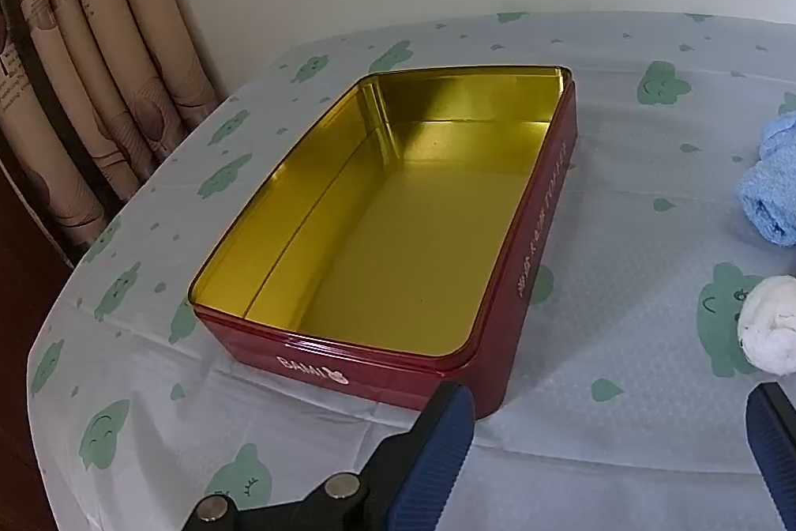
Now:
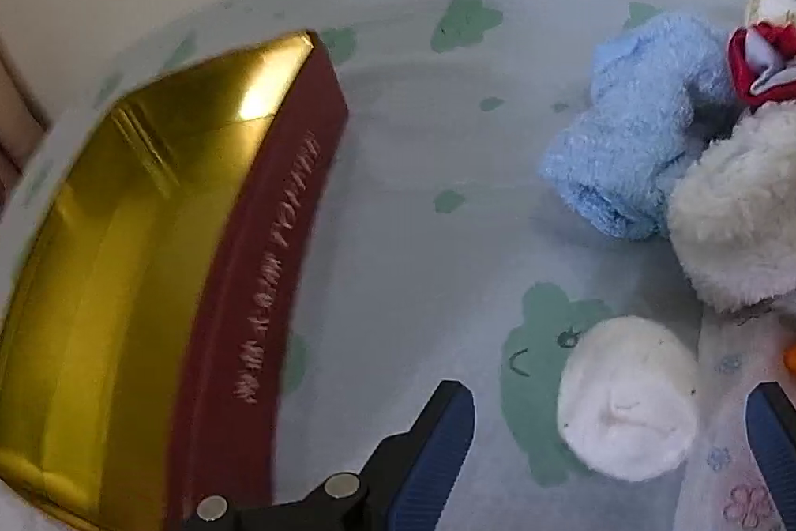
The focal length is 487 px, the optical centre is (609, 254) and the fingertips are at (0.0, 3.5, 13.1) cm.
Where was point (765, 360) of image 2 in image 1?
out of view
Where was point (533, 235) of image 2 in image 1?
[721, 235]
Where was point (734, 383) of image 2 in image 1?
out of view
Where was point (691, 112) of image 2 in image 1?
out of view
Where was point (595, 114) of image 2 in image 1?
[770, 162]
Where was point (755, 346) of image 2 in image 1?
out of view
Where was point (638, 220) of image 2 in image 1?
[789, 232]
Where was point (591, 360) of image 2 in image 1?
[765, 293]
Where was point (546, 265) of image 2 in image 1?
[728, 252]
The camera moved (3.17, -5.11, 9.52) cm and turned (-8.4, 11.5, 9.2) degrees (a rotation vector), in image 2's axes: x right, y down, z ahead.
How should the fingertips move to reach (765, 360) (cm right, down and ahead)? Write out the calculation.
In image 1: out of view, so can't triangulate
Depth ≈ 15.0 cm
Right of the camera ≈ 5.1 cm
Down from the camera ≈ 3.5 cm
Offset = (right, down, depth) - fingertips = (5.1, 3.5, 15.0) - (0.0, 3.5, 13.1) = (5.1, 0.0, 1.9) cm
If I closed now, would that point be between the fingertips? no
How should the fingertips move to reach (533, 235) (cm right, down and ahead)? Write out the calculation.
In image 1: (721, 235)
Lens distortion: small
Corrected for the turn = (721, 235) rotated by (8.4, -11.5, -9.2) degrees = (613, 154)
Parallax in y = 154 - 235 = -81 px
Pixels from centre = 154 - 254 = -100 px
Depth = (focal length * move down - pixels from centre * move ahead) / parallax = (487 * (-5.11) - (-100) * 9.52) / (-81) = (-2488.57 - (-952)) / (-81) = -1536.57 / (-81) = 19.0 cm
Right of the camera = (x - centre x) * depth / focal length = (533 - 609) * 19.0 / 487 = -3.0 cm
Down from the camera = (y - centre y) * depth / focal length = (235 - 254) * 19.0 / 487 = -0.7 cm
Offset = (right, down, depth) - fingertips = (-3.0, -0.7, 19.0) - (0.0, 3.5, 13.1) = (-3.0, -4.2, 5.9) cm
If I closed now, would that point be between the fingertips? no
